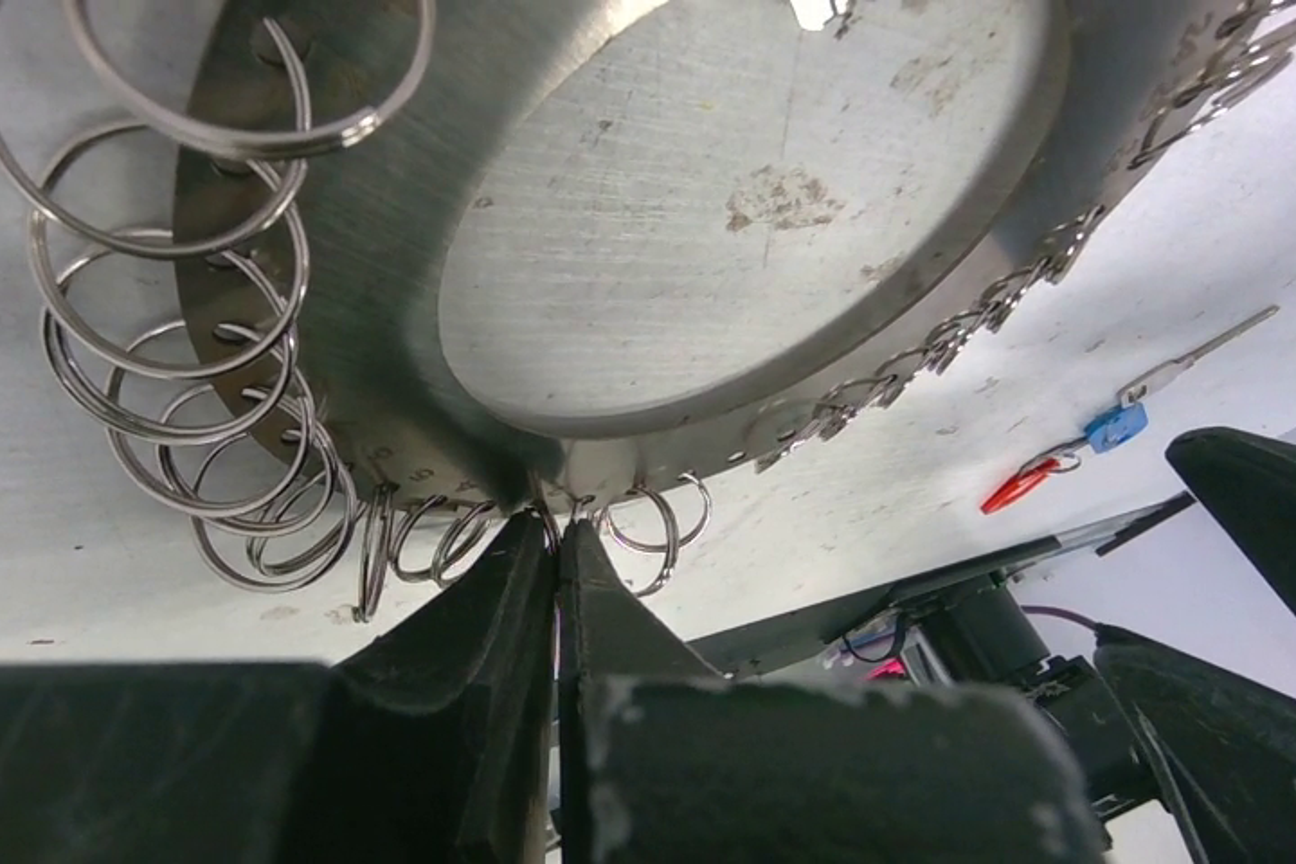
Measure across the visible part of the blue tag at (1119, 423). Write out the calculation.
Real size ~ 2.3 cm
Edges: (1087, 440), (1145, 411)
Size in the image = sqrt((1145 - 1087)**2 + (440 - 411)**2) = 65 px
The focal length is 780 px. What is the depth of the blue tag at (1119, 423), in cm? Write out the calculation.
Depth = focal length * real size / size in the image = 780 * 2.3 / 65 = 27.6 cm
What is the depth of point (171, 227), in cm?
7.4
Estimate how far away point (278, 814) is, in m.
0.032
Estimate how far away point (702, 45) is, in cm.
8.1
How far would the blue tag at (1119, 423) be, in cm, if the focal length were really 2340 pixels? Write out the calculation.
Depth = focal length * real size / size in the image = 2340 * 2.3 / 65 = 82.8 cm
